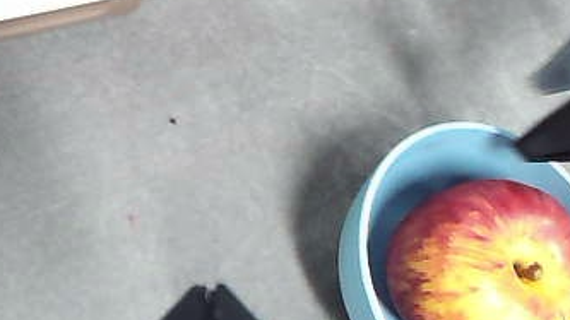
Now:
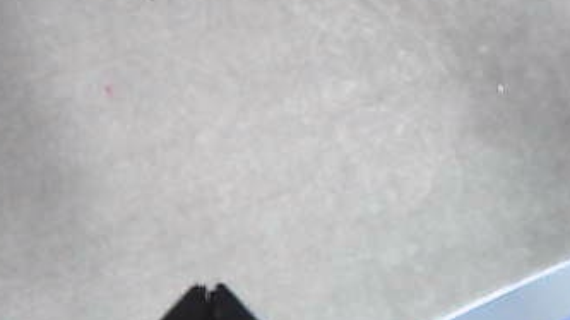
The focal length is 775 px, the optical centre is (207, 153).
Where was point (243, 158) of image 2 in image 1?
[267, 286]
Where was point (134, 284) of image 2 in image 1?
out of view
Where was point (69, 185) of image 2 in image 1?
out of view
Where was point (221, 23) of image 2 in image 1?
[243, 146]
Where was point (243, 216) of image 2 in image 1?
out of view
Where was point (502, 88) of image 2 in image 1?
hidden
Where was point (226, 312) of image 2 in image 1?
on the gripper
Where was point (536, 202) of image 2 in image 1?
out of view
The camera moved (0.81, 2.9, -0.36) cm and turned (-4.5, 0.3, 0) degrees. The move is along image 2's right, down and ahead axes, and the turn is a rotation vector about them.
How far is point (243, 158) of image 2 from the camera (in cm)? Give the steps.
In image 1: (267, 286)
Lens distortion: small
With the camera's turn undone = (267, 286) rotated by (4.5, -0.3, 0) degrees = (262, 224)
Shift in y = 224 - 158 = 66 px
Pixels from centre = 224 - 153 = 71 px
Depth = (focal length · move down - pixels from centre · move ahead) / shift = (775 · 2.9 - 71 · (-0.36)) / 66 = (2247.5 - (-25.56)) / 66 = 2273.06 / 66 = 34.4 cm
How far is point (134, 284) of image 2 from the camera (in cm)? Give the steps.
In image 1: out of view, so can't triangulate
Depth ≈ 31.2 cm
